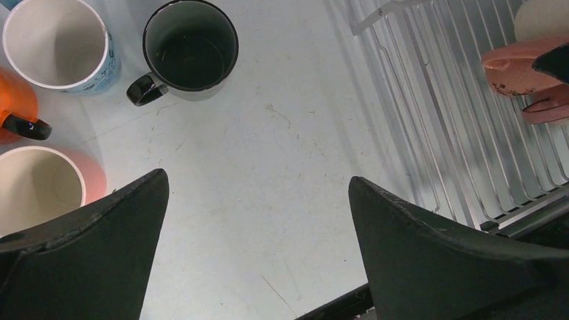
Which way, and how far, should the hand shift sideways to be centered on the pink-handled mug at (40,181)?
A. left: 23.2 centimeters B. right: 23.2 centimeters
A.
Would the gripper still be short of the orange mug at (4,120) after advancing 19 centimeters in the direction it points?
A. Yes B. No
B.
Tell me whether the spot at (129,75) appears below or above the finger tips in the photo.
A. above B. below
A.
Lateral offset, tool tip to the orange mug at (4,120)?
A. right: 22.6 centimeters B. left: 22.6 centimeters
B.
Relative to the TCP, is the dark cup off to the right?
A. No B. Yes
A.
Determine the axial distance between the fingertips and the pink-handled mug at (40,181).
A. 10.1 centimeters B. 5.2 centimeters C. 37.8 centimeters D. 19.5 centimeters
A.
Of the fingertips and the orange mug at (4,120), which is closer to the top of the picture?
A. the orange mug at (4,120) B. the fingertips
A.
